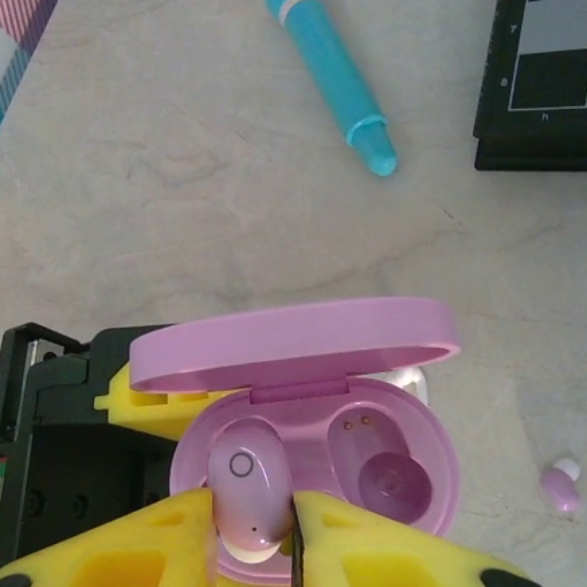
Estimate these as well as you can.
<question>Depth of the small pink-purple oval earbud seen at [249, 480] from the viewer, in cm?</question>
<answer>Around 8.8 cm.</answer>
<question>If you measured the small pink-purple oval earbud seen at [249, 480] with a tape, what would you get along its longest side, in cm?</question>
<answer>Maybe 2.4 cm.</answer>
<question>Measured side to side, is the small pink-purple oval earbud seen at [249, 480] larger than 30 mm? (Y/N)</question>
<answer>N</answer>
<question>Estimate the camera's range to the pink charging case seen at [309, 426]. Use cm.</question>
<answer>Depth: 10.9 cm.</answer>
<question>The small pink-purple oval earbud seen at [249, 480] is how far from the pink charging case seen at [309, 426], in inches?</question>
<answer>1.0 in or so.</answer>
